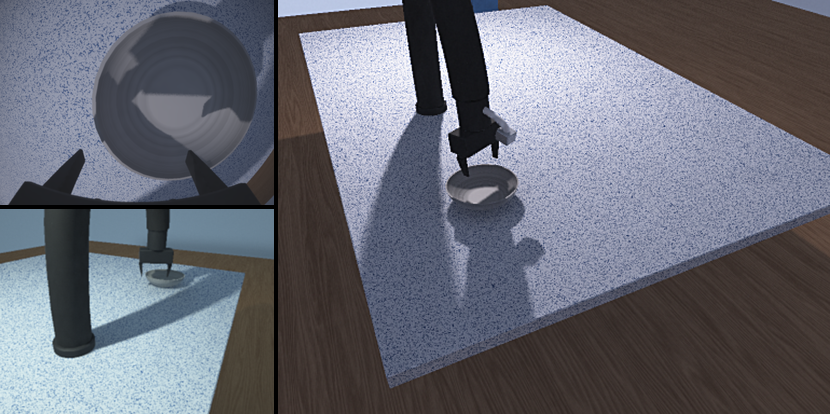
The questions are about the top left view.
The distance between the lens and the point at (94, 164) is 16.4cm.
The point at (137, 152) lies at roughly 13.0cm from the camera.
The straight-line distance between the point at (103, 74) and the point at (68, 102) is 7.4cm.
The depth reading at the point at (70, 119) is 14.6cm.
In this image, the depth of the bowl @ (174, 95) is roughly 13.3cm.
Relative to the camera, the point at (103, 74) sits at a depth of 9.5cm.
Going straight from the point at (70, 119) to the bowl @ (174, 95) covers 12.3cm.
